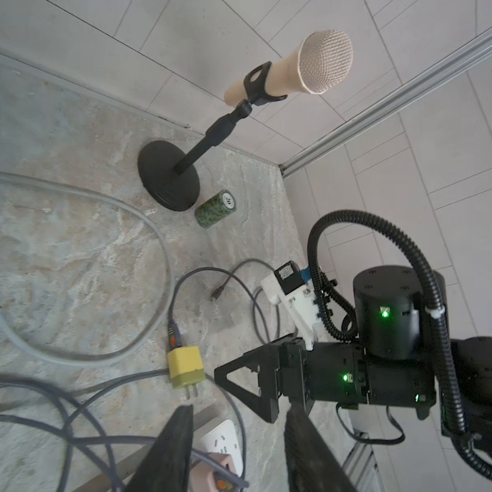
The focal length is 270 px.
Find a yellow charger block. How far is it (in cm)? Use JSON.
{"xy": [184, 359], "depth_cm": 35.9}
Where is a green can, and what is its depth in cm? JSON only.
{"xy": [219, 206], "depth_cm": 44.5}
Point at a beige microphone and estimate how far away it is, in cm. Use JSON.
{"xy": [315, 67], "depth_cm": 25.6}
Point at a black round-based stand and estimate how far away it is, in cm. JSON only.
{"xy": [173, 188], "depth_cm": 43.7}
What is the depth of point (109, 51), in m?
0.38
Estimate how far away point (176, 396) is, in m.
0.36
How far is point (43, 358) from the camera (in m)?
0.26
